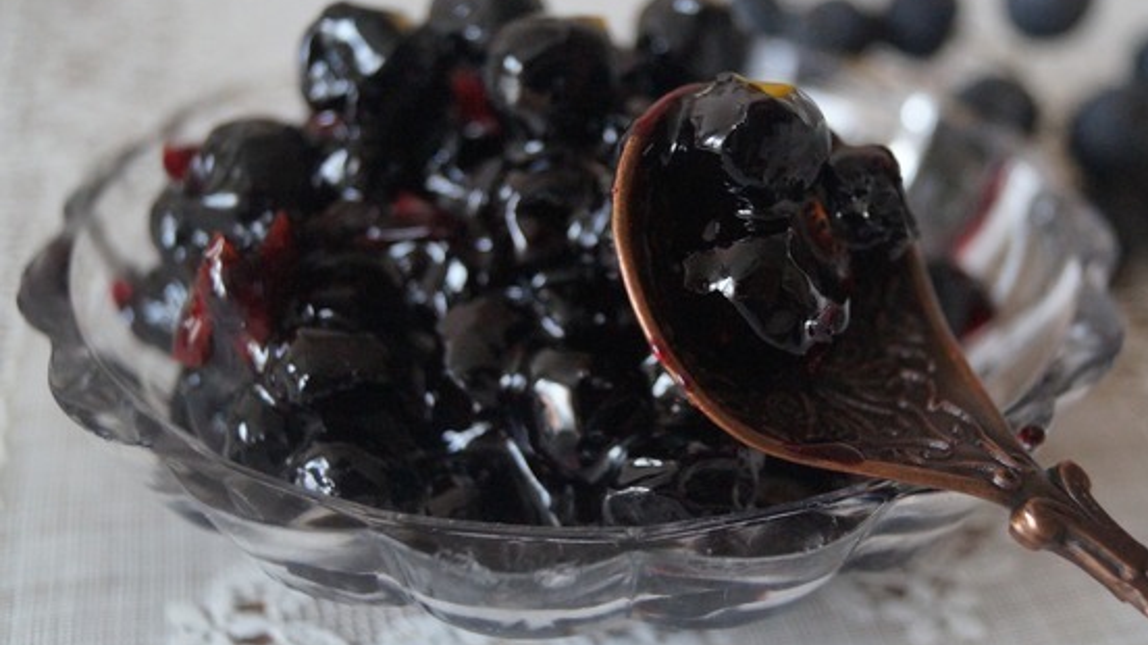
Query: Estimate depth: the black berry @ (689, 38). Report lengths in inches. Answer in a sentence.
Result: It's about 8.3 inches away.
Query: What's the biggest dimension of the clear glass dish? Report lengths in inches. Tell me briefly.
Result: Roughly 4.0 inches at its longest.
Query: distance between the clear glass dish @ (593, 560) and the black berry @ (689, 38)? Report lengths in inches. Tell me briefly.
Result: Roughly 2.6 inches.
